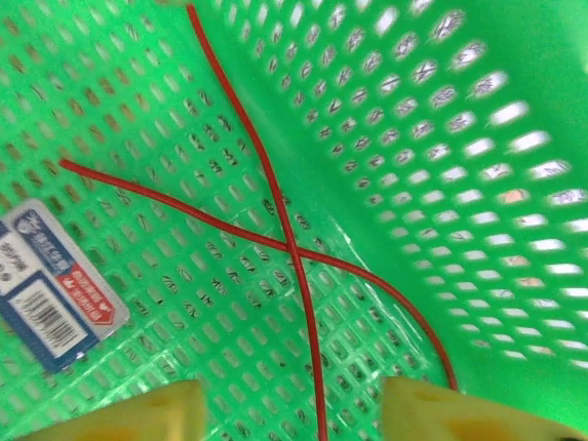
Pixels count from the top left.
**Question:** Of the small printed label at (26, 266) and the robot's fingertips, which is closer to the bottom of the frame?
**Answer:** the robot's fingertips

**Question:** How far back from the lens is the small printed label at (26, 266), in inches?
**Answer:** about 5.4 inches

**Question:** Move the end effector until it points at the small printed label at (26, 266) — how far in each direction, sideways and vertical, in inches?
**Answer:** left by 3.6 inches, then up by 0.3 inches

